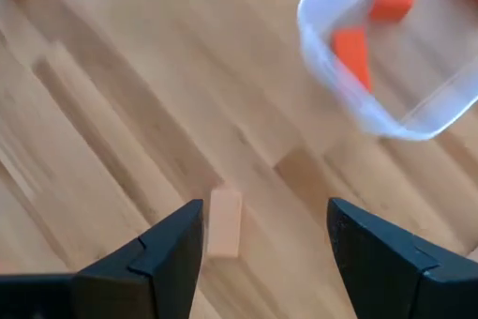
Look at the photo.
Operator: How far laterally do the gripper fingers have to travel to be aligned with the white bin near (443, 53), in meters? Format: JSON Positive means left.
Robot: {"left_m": -0.186}
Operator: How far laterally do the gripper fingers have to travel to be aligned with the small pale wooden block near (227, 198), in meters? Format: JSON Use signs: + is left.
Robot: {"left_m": 0.023}
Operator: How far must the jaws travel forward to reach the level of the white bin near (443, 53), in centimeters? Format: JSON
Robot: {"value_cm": 21.2}
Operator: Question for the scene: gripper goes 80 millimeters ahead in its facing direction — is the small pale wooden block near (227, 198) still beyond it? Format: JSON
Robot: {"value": true}
